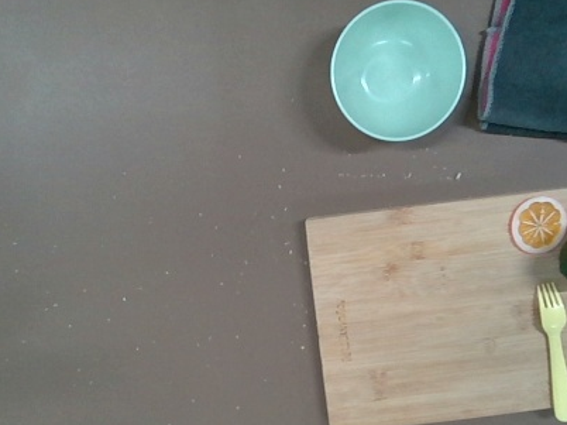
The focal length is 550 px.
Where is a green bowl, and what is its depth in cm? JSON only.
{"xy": [397, 69], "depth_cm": 51.6}
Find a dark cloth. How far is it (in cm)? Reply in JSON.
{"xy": [549, 37], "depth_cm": 50.8}
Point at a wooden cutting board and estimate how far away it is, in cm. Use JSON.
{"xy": [468, 308], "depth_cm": 56.4}
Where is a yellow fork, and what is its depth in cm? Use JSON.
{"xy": [557, 356], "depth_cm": 57.0}
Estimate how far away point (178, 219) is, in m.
0.561
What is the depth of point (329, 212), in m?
0.559
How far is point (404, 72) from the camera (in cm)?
51.6
